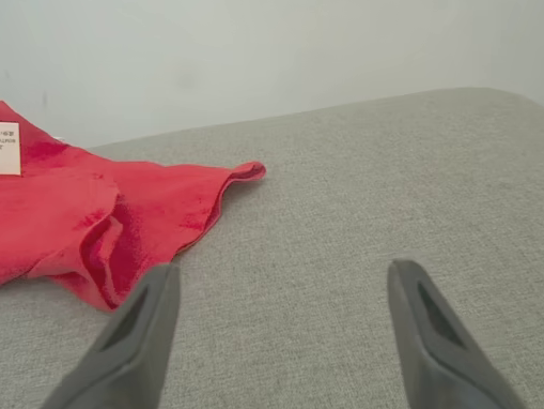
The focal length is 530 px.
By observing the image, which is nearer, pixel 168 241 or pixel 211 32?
pixel 168 241

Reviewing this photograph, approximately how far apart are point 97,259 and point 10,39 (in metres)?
0.479

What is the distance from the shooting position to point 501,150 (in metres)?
0.374

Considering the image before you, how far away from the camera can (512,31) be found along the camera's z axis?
0.681m

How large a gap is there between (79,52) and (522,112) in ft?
1.616

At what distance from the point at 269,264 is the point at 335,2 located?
0.462 meters

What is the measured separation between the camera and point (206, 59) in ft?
2.140

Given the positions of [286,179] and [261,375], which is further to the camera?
[286,179]

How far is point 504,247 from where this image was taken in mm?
273

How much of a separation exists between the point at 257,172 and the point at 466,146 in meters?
0.159

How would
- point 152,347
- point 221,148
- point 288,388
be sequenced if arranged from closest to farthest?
point 152,347, point 288,388, point 221,148

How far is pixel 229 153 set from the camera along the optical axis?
0.405m

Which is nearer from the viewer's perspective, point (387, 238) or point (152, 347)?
point (152, 347)

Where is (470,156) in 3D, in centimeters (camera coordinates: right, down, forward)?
(14.1, -3.4, 36.6)

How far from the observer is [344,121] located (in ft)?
1.488

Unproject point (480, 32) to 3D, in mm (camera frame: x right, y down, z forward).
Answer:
(273, -225, 677)

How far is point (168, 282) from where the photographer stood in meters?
0.100

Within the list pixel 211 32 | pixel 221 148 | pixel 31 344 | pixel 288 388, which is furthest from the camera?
pixel 211 32

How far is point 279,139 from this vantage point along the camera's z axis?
42.6 cm

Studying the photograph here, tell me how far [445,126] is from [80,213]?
28.9 centimetres

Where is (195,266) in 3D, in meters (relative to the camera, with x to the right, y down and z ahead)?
(-0.041, 0.033, 0.280)

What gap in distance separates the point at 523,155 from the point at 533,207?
0.252 feet

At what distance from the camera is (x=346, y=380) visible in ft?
0.698
